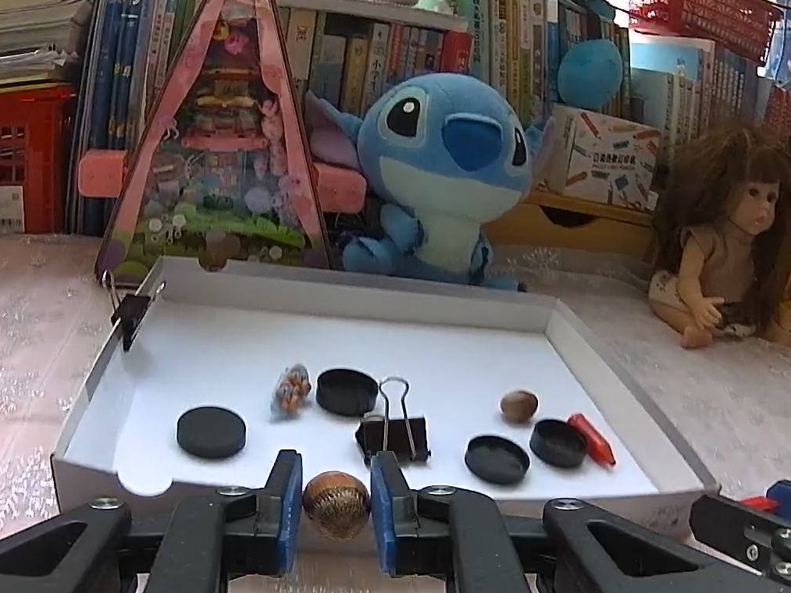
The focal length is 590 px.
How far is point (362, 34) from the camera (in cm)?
52.1
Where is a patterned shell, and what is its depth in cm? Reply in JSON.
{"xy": [292, 388], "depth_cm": 30.5}
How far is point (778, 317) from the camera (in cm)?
52.4
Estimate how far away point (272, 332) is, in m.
0.385
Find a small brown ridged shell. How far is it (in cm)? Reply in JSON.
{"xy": [337, 506], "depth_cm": 12.8}
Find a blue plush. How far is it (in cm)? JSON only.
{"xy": [443, 176], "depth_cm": 43.4}
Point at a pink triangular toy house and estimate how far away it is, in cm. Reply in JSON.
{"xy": [220, 145], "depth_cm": 41.5}
